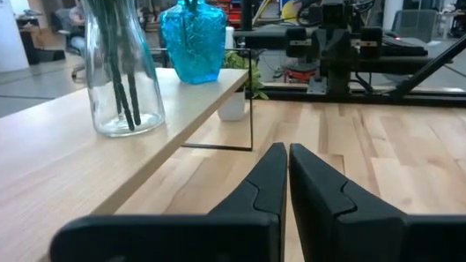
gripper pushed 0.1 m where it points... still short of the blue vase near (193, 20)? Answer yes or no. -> yes
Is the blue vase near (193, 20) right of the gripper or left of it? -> It's left for the blue vase near (193, 20).
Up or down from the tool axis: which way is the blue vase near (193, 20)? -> Move the gripper up.
